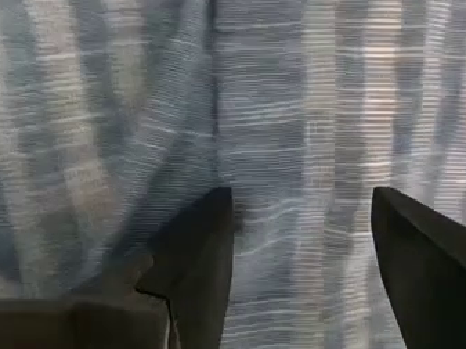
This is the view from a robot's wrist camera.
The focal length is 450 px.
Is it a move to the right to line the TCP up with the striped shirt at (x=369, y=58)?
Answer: Yes
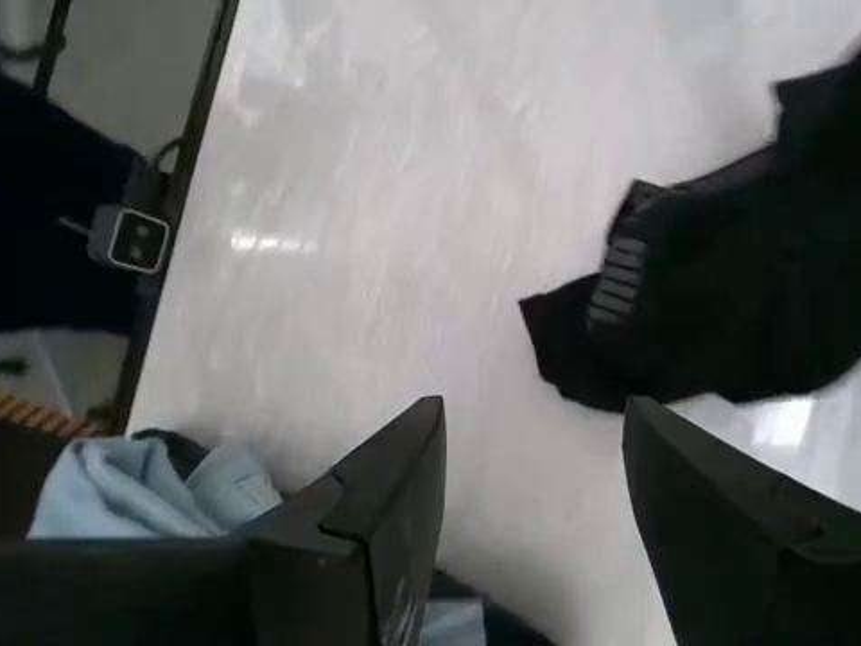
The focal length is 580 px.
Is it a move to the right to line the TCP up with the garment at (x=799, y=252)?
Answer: Yes
